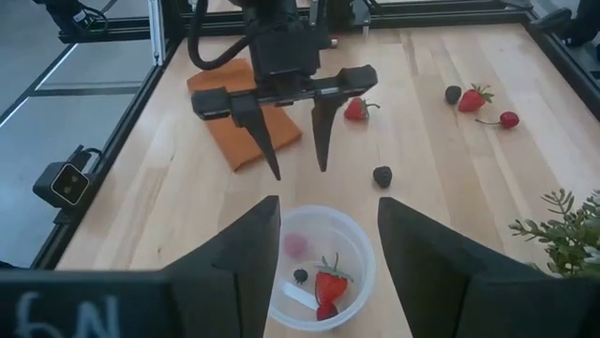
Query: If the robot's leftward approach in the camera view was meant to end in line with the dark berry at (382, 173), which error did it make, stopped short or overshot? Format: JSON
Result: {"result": "overshot"}
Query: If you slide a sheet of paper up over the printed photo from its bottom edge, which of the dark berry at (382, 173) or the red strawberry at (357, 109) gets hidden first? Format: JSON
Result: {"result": "the dark berry"}
